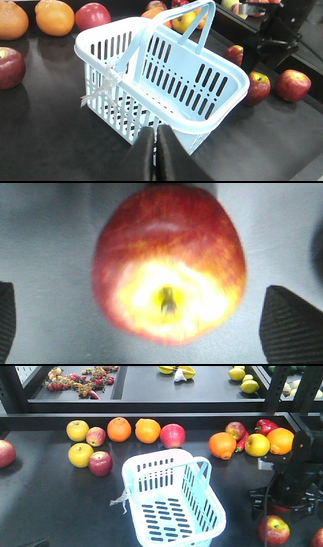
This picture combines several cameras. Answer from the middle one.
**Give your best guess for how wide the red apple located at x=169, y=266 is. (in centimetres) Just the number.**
6.9

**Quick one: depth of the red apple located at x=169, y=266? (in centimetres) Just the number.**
14.5

